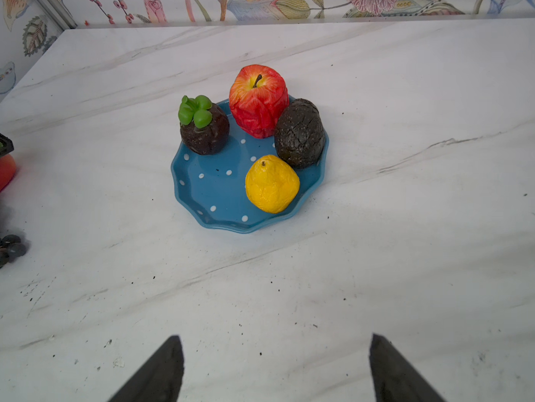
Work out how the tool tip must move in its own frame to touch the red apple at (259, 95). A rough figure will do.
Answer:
Left by 2 centimetres / up by 7 centimetres / forward by 24 centimetres
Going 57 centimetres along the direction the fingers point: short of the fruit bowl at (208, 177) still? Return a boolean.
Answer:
False
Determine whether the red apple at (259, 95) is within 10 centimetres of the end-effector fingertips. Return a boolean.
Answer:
False
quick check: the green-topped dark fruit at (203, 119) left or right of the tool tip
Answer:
Left
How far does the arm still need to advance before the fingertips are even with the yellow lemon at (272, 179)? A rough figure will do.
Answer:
17 centimetres
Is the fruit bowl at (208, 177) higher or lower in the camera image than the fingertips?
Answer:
Higher
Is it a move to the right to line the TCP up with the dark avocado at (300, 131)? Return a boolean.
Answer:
True
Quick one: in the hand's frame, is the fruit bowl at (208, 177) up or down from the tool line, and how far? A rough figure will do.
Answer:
Down by 3 centimetres
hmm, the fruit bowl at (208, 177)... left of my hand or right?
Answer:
Left
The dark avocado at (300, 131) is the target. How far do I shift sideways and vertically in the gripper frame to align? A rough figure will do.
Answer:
Right by 2 centimetres / up by 4 centimetres
